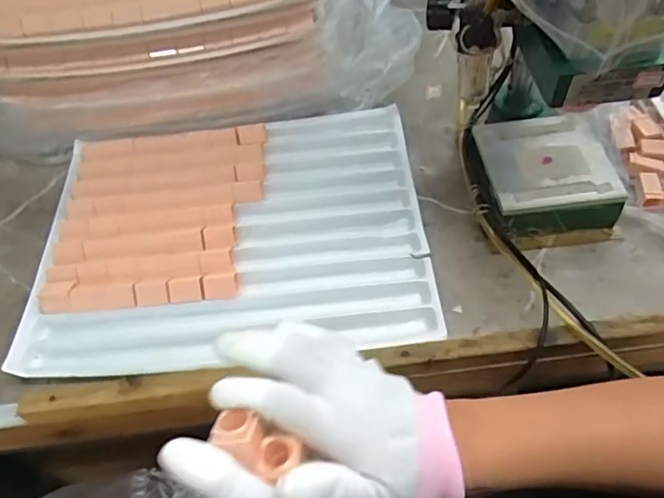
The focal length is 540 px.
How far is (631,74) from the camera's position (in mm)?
409

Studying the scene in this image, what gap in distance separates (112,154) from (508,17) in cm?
44.3

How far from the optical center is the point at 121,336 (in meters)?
0.500

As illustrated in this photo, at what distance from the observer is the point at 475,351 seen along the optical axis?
456 millimetres

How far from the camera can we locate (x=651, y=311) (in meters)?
0.501

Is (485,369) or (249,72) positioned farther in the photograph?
(249,72)

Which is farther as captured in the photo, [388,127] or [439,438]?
[388,127]

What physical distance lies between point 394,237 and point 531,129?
0.617 ft

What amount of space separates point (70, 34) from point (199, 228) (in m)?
0.238

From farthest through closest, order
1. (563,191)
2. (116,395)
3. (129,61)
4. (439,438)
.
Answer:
(129,61), (563,191), (116,395), (439,438)

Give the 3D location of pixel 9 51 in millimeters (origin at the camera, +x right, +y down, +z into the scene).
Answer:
(-340, -208, 567)

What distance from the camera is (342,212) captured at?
0.572 meters

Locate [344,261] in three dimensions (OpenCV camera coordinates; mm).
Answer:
(13, 12, 539)

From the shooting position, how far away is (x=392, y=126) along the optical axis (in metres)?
0.624

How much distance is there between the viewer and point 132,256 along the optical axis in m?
0.541

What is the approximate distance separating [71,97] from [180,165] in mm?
146

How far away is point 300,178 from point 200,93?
0.152 meters

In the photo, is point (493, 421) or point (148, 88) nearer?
point (493, 421)

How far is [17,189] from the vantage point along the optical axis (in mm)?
642

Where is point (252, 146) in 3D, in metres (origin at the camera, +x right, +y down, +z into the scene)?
(-0.092, -0.119, 0.623)

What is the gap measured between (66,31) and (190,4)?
0.132 meters

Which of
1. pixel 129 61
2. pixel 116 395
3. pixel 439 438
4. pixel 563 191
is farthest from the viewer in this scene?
pixel 129 61

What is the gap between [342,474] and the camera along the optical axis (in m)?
0.280
